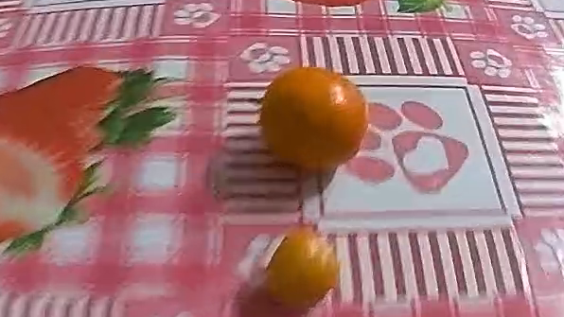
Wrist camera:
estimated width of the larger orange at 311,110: 34 mm
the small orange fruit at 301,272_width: 20 mm
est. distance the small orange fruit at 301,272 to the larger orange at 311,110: 51 mm
